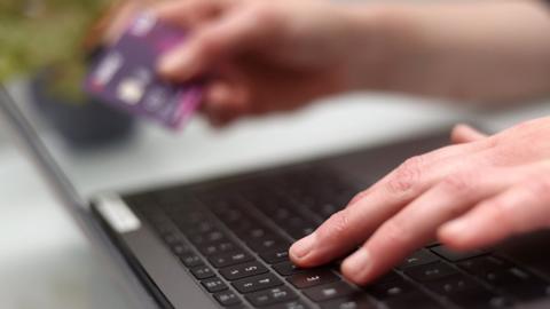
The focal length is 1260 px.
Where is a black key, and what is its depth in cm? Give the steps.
Position in the image: (430, 271)
Endpoints: (405, 272), (455, 270)
Size in pixels = sqrt((455 - 405)^2 + (272 - 270)^2) = 50 px
True size ≈ 1.9 cm
Distance = focal length * true size / size in pixels = 1260 * 1.9 / 50 = 47.9 cm
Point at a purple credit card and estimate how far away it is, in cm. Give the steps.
Position in the image: (141, 77)
Endpoints: (117, 42), (182, 123)
Size in pixels = sqrt((182 - 117)^2 + (123 - 42)^2) = 104 px
True size ≈ 5.5 cm
Distance = focal length * true size / size in pixels = 1260 * 5.5 / 104 = 66.6 cm
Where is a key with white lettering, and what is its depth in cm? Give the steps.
Position in the image: (313, 278)
Endpoints: (289, 280), (337, 276)
Size in pixels = sqrt((337 - 289)^2 + (280 - 276)^2) = 48 px
True size ≈ 1.9 cm
Distance = focal length * true size / size in pixels = 1260 * 1.9 / 48 = 49.9 cm
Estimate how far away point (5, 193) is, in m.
0.709
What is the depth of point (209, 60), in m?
0.694
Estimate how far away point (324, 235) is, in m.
0.484
